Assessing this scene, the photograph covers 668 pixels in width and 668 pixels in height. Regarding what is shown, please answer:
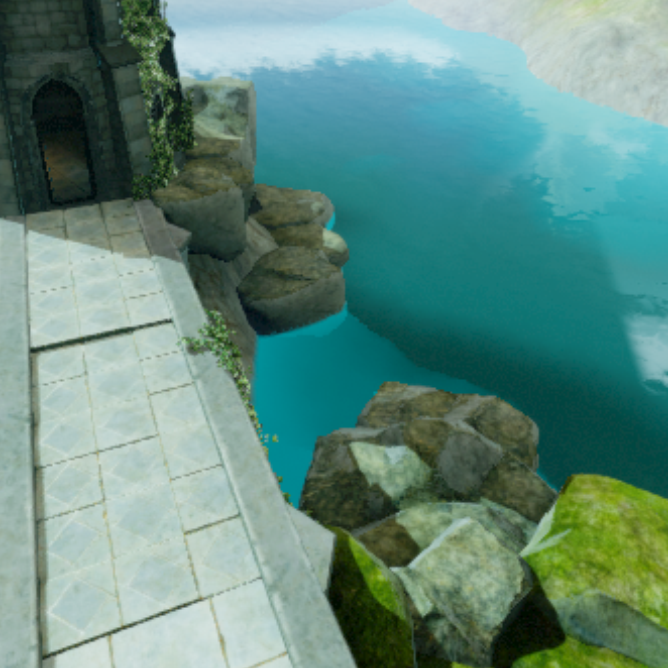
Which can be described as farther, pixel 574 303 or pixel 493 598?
pixel 574 303

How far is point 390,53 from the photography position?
197 feet

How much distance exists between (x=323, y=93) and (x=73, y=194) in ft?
152

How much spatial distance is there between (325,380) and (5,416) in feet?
40.7

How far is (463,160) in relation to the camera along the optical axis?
144 feet

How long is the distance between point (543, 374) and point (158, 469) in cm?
2292

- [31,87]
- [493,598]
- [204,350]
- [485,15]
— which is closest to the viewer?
[493,598]

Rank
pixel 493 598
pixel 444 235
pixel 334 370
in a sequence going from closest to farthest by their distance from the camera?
pixel 493 598, pixel 334 370, pixel 444 235

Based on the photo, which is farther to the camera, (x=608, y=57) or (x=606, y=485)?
(x=608, y=57)

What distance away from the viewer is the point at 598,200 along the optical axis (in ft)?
119

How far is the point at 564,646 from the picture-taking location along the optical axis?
12.0 m

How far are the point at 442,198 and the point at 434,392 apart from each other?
84.8 feet

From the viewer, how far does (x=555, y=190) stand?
127 ft

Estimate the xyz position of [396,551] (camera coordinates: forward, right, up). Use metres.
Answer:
(13.29, 1.15, -3.96)

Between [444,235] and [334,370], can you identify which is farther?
[444,235]

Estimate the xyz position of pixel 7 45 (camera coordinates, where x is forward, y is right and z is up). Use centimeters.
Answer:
(1483, -822, 722)

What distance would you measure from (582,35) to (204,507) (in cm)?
4539

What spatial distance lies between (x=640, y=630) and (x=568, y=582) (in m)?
1.19

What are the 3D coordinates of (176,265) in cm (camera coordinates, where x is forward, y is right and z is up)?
(1519, -377, 170)

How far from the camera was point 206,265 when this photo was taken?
19.9 m

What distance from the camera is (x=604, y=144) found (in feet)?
130

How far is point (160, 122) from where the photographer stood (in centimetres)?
1849

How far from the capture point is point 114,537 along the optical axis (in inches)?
392
